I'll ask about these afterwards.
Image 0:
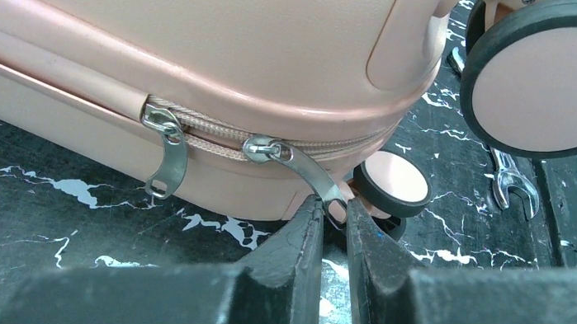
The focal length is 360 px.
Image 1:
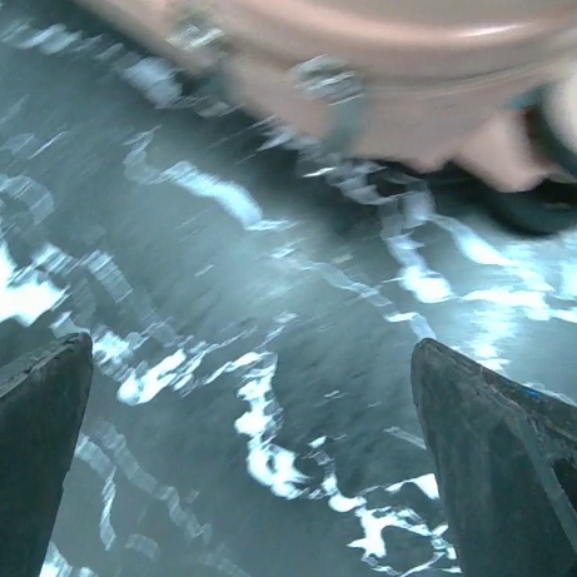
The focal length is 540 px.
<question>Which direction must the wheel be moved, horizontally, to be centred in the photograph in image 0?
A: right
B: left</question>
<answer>B</answer>
